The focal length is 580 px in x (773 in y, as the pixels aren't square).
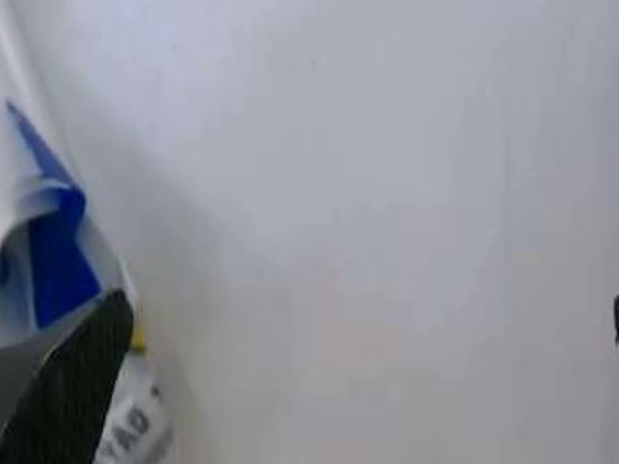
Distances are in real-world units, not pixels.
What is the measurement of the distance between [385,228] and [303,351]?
10.5 cm

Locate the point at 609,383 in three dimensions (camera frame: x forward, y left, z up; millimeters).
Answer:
(519, -274, -104)

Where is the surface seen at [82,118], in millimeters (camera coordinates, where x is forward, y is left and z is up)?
(449, 175, 65)

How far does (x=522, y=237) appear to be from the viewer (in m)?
0.49

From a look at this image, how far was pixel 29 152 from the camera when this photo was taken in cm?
37.4

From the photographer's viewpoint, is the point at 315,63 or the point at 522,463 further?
the point at 522,463

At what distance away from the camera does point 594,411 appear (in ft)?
1.72

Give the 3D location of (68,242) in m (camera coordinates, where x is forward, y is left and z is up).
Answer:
(0.401, 0.168, -0.006)

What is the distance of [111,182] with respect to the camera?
0.46m

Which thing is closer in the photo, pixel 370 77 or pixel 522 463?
pixel 370 77

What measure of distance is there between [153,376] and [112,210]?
0.10 metres

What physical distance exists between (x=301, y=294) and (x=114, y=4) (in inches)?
8.64

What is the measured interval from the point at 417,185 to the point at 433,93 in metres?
0.06

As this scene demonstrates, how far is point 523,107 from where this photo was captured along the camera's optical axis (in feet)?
1.54

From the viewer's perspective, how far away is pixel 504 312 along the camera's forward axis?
1.637 ft

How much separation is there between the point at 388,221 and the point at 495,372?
14.5 cm

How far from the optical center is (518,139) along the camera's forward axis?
0.47 metres

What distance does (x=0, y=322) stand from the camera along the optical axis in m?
0.38

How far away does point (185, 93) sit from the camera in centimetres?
45.0

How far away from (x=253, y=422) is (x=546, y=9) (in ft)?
1.14

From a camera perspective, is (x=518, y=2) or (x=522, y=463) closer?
(x=518, y=2)
